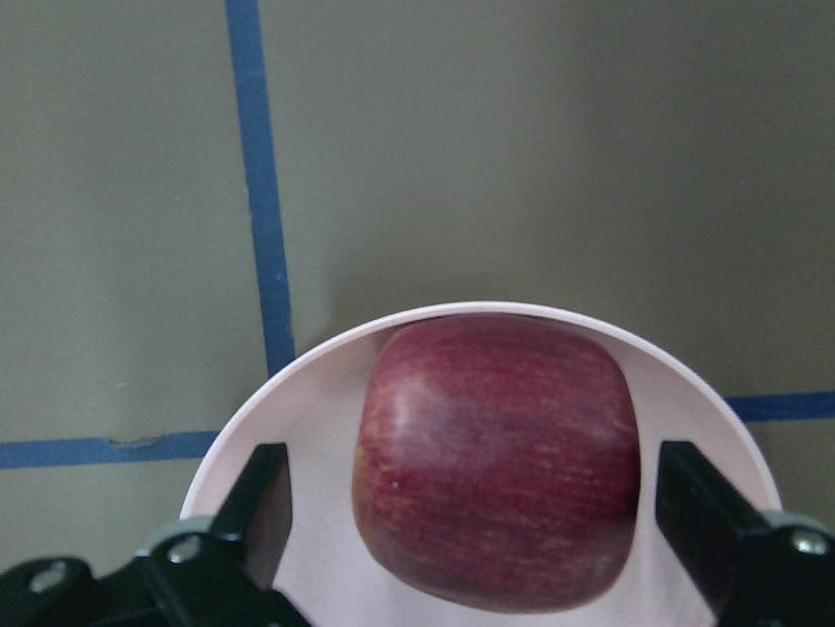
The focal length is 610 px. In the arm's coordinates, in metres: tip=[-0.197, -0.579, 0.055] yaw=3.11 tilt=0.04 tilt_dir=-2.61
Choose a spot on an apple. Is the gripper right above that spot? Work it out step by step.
Apple: at (497, 460)
Where the gripper would land: (472, 459)
Gap right in the image ≈ 0.004 m
Gap up in the image ≈ 0.012 m
Image right, in the arm's axes = (cos(yaw), sin(yaw)) = (cos(3.11), sin(3.11)) = (-1.000, 0.032)
Image up, in the arm's axes = (-sin(yaw), cos(yaw)) = (-0.032, -1.000)
Move = gap right · image right + gap up · image up = 0.004 · (-1.000, 0.032) + 0.012 · (-0.032, -1.000) = (-0.004, -0.012) m
Target = tip + move = (-0.197, -0.579) + (-0.004, -0.012) = (-0.201, -0.591) m
Distance to move = √((-0.004)² + (-0.012)²) = 0.013 m
Lined up (within 0.02 m)? 0.013 < 0.02, so yes
